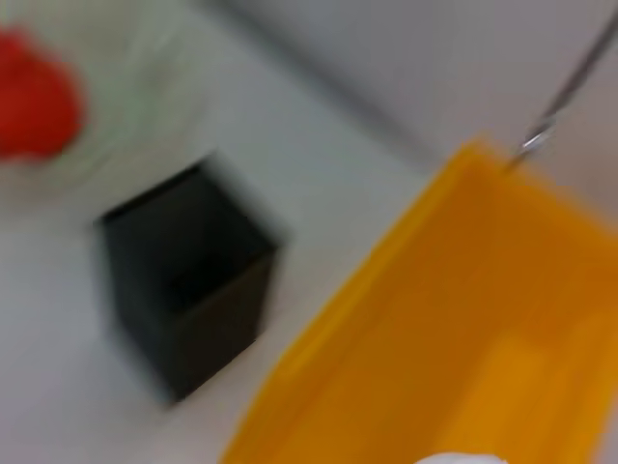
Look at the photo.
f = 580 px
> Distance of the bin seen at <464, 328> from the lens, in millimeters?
422
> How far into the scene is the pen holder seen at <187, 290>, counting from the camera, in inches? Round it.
15
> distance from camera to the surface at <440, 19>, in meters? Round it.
0.45
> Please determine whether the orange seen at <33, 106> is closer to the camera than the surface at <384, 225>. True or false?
True
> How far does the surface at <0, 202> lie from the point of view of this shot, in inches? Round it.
17
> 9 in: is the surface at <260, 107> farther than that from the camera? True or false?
True
